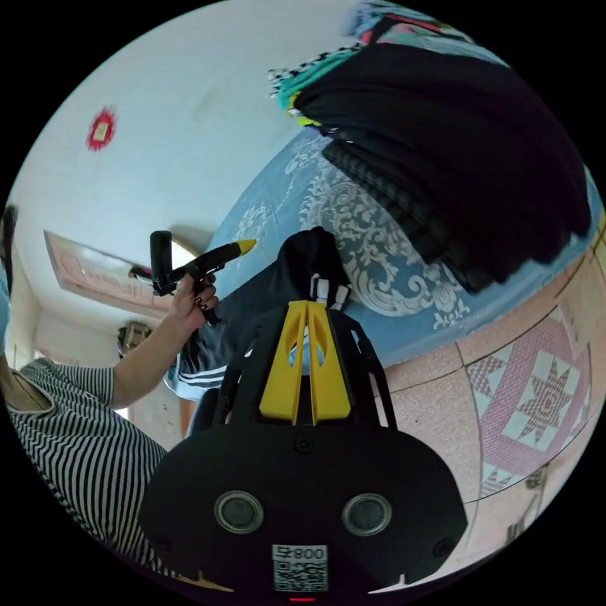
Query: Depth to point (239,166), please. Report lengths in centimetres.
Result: about 73.2 cm
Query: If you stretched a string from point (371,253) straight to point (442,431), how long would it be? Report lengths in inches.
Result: about 32.8 in
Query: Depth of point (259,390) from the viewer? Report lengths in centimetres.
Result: about 6.4 cm
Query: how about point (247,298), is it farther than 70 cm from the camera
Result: no
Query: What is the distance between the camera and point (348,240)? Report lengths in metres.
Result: about 0.299 m
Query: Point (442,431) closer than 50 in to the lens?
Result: yes
